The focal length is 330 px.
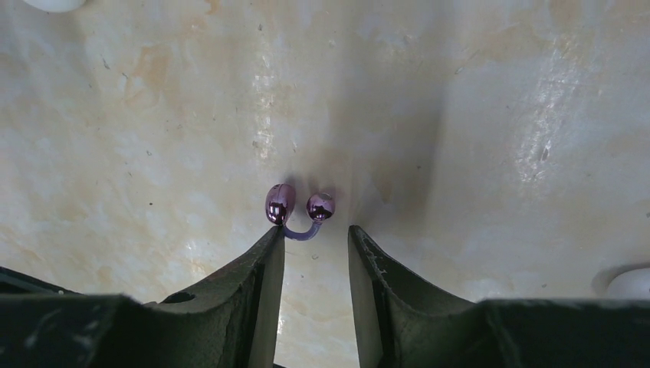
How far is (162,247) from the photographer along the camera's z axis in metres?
0.20

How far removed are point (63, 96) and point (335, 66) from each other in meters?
0.16

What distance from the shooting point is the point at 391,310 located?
6.4 cm

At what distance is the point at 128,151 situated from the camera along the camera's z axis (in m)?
0.18

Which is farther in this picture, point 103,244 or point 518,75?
point 103,244

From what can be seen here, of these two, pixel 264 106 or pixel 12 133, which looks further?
pixel 12 133

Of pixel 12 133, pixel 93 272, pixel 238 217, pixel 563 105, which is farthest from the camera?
pixel 93 272

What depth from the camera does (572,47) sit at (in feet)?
0.33

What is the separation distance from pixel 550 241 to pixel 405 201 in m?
0.06

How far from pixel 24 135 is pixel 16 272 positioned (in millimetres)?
159

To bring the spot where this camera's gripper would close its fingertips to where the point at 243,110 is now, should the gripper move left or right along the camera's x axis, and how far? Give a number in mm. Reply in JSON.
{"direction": "left", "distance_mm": 32}

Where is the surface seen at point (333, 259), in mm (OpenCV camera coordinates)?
(4, 36, 163)

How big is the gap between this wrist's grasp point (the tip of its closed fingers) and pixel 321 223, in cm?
0.7

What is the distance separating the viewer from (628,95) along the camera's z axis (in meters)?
0.10

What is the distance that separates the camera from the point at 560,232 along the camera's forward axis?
0.12 meters

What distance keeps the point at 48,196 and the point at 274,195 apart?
180 millimetres

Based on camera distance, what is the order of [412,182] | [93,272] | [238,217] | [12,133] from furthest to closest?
[93,272], [12,133], [238,217], [412,182]

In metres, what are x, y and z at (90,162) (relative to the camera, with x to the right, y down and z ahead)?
(-0.138, -0.014, 0.193)

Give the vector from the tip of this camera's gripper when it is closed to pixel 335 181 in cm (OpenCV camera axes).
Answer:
(0.8, -2.3, -0.4)

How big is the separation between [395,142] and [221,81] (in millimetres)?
79

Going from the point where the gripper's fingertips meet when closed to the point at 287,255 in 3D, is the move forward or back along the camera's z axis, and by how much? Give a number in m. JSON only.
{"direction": "forward", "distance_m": 0.023}

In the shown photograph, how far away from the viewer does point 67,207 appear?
0.718 ft

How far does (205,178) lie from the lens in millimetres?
168

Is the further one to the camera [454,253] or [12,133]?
[12,133]

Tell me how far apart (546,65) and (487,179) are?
42mm

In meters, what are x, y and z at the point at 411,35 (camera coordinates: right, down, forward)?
(0.029, -0.051, 0.112)

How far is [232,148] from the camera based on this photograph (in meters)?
0.15
